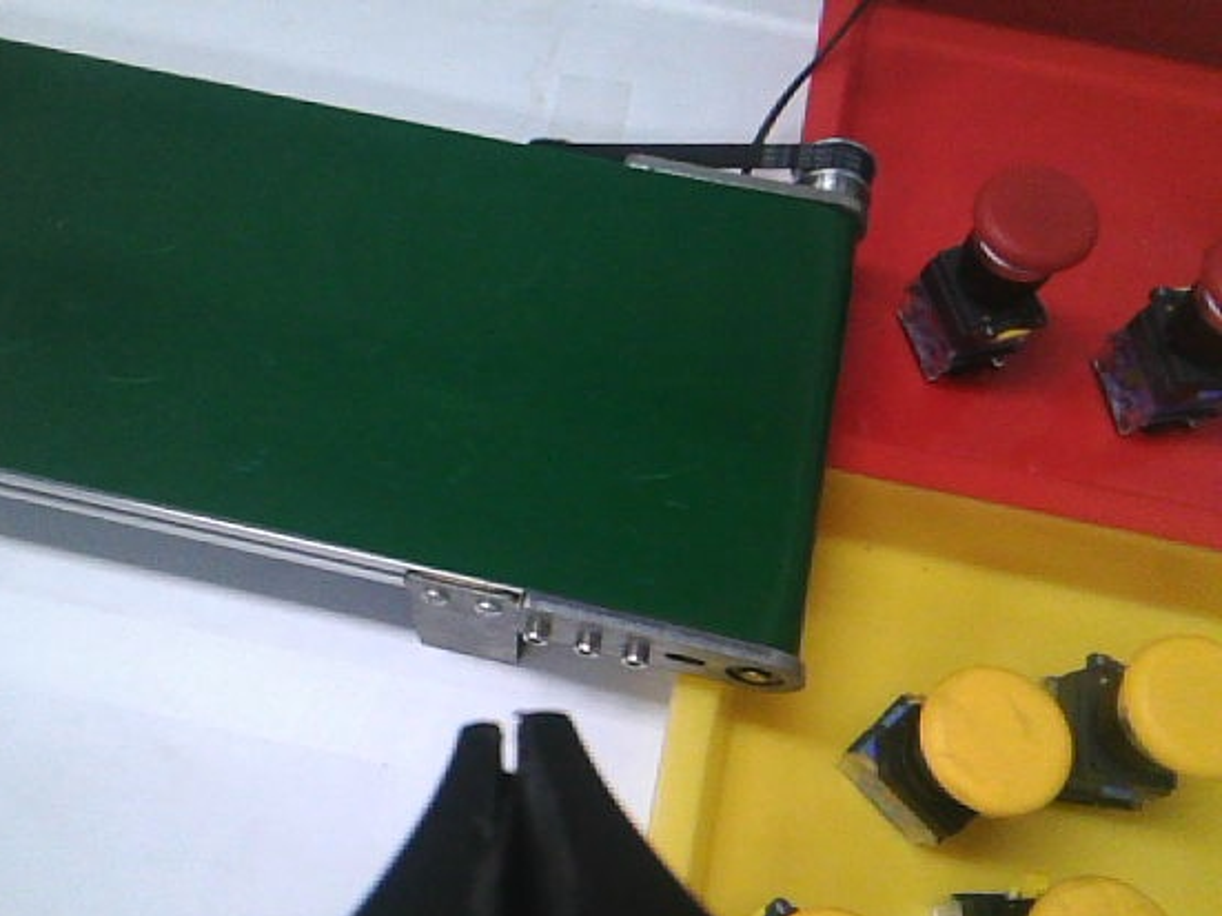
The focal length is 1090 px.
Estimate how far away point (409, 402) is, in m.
0.323
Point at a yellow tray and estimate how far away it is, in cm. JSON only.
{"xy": [934, 586], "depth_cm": 37.3}
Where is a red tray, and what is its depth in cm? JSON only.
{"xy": [1101, 89], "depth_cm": 45.4}
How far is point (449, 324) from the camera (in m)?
0.332
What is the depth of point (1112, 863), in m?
0.342
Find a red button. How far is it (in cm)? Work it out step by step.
Position in the image: (1036, 220)
Edges: (974, 222), (1096, 222)
Span in pixels = 1096 - 974 = 122 px
Real span ~ 3.6 cm
Distance from the camera = focal length * real span / span in pixels = 1090 * 3.6 / 122 = 32.2 cm
